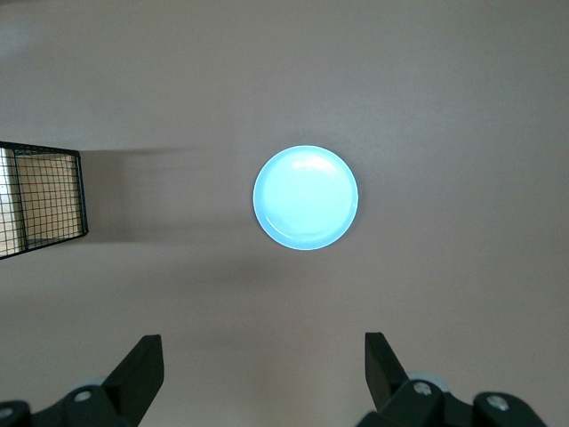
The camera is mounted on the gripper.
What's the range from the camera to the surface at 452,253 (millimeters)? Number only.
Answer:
619
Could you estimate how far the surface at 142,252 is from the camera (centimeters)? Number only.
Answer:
64.5
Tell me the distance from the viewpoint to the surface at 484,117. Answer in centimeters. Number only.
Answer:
58.8
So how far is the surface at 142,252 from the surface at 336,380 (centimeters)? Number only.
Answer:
44.3
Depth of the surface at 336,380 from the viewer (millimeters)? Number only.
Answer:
658
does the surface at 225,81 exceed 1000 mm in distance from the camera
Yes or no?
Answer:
No
